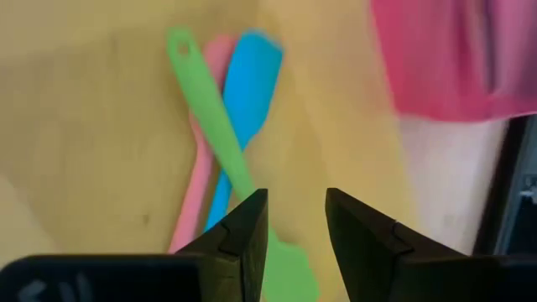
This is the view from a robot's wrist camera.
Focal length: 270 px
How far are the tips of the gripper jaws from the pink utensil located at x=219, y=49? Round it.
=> ~10 cm.
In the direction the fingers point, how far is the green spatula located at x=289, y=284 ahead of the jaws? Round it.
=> ~5 cm.
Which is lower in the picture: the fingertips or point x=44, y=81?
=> The fingertips.
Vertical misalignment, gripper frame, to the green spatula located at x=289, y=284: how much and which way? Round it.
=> Down: 10 cm.
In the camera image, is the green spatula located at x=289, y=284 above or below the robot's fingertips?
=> Below.
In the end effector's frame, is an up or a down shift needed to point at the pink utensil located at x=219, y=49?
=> Up.
